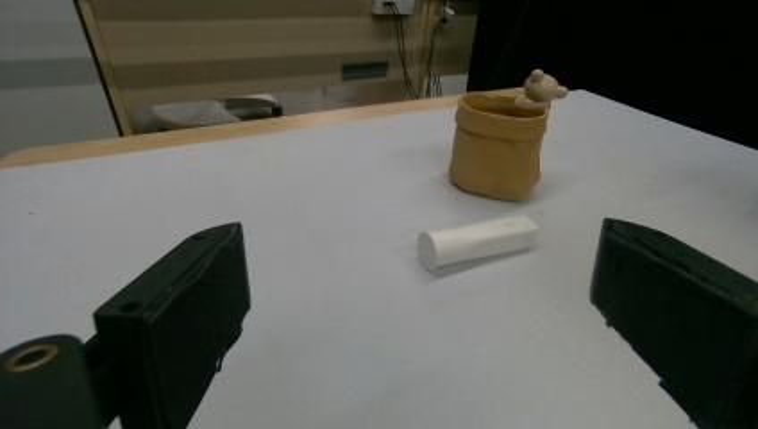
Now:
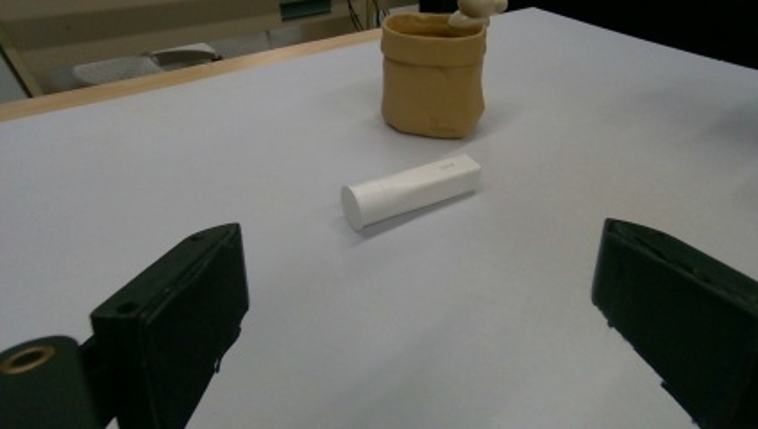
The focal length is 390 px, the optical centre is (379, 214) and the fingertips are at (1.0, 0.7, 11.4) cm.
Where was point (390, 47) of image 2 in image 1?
[464, 119]
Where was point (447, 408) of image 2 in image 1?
out of view
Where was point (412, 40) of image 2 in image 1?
[484, 116]
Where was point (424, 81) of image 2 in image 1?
[491, 150]
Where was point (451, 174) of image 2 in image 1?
[513, 231]
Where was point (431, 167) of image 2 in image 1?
[496, 223]
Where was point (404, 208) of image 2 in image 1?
[471, 256]
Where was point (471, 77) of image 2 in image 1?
[532, 151]
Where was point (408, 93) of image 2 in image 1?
[475, 159]
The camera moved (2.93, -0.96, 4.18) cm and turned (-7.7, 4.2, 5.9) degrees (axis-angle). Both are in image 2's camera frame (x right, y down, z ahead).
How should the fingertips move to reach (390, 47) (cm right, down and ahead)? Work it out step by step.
Match in image 1: (464, 119)
Lens distortion: small
With the camera's turn undone = (464, 119) rotated by (7.7, -4.2, -5.9) degrees = (424, 56)
Parallax in x = 424 - 390 = 34 px
Pixels from centre = 424 - 379 = 45 px
Depth = (focal length × move right - pixels from centre × move ahead) / parallax = (390 × 2.93 - 45 × 4.18) / 34 = (1142.7 - 188.1) / 34 = 954.6 / 34 = 28.1 cm
Right of the camera = (x - centre x) × depth / focal length = (390 - 379) × 28.1 / 390 = 0.8 cm
Down from the camera = (y - centre y) × depth / focal length = (47 - 214) × 28.1 / 390 = -12.0 cm
Offset = (right, down, depth) - fingertips = (0.8, -12.0, 28.1) - (1.0, 0.7, 11.4) = (-0.2, -12.7, 16.7) cm
Between the fingers? no
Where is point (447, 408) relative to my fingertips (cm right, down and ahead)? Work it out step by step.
Match in image 1: out of view, so can't triangulate
Depth by eye ≈ 15.5 cm
Right of the camera = (x - centre x) × depth / focal length = (447 - 379) × 15.5 / 390 = 2.7 cm
Down from the camera = (y - centre y) × depth / focal length = (408 - 214) × 15.5 / 390 = 7.7 cm
Offset = (right, down, depth) - fingertips = (2.7, 7.7, 15.5) - (1.0, 0.7, 11.4) = (1.7, 7.0, 4.1) cm
Between the fingers? no
